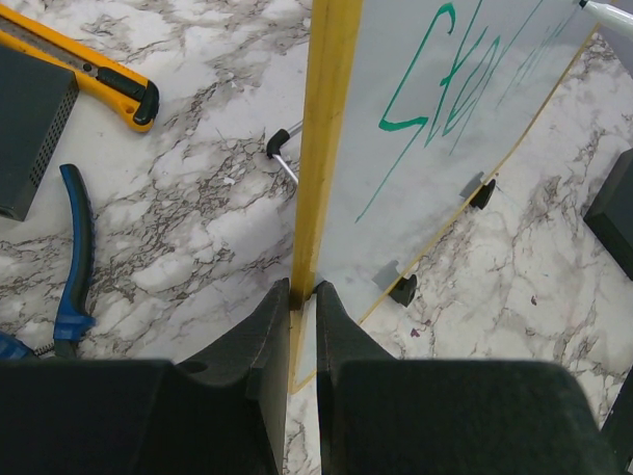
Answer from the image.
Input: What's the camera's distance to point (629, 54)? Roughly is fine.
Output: About 25 inches from the camera.
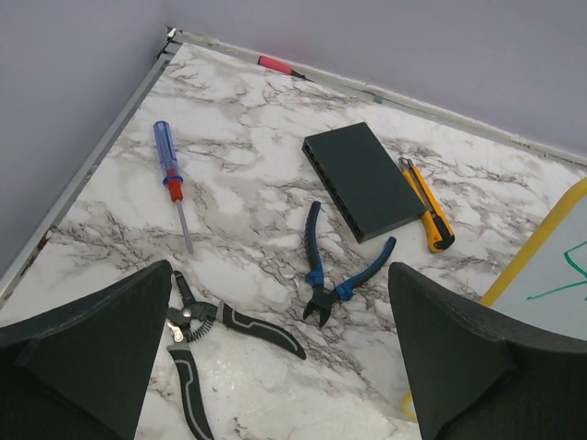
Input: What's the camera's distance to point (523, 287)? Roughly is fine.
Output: About 9 inches from the camera.
